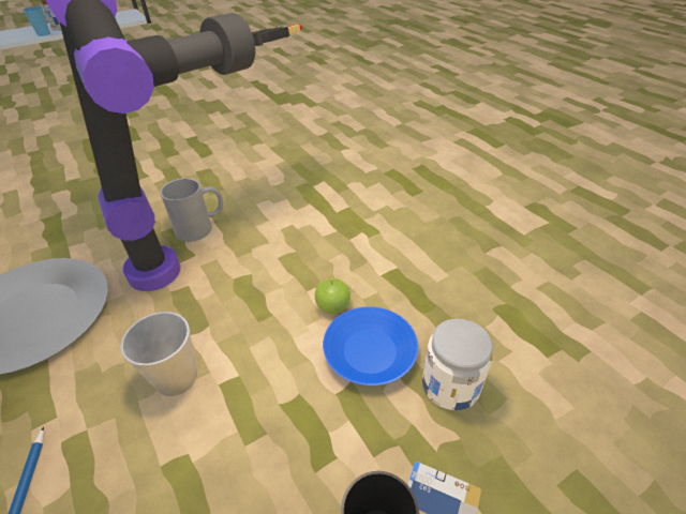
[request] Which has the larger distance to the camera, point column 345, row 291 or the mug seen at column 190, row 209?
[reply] the mug seen at column 190, row 209
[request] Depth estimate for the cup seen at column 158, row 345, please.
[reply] approximately 0.670 metres
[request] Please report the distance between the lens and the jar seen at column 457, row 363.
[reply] approximately 0.562 metres
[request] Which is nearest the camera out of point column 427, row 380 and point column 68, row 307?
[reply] point column 427, row 380
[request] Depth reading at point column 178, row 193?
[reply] approximately 0.915 metres
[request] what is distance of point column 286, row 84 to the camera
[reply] approximately 1.504 metres
